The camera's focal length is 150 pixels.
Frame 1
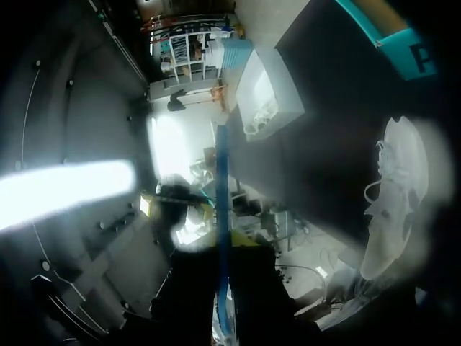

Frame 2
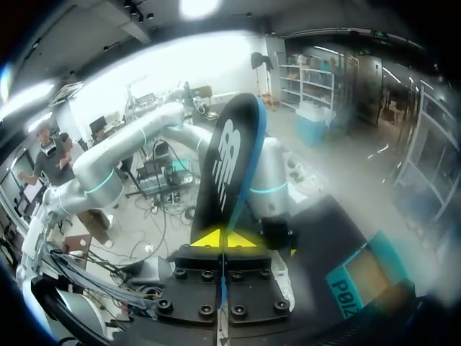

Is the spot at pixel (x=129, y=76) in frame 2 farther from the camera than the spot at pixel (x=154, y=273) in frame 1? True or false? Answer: False.
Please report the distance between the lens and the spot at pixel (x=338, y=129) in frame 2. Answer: Around 2.73 metres.
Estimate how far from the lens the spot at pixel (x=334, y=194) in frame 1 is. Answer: Around 0.36 metres.
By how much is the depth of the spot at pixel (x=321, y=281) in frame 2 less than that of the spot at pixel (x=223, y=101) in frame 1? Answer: 4.38 metres.
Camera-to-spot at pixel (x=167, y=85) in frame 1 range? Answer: Around 4.37 metres.
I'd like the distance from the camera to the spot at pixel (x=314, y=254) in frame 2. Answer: Around 0.51 metres.
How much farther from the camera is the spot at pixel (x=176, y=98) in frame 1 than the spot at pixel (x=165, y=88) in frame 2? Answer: 0.80 metres.
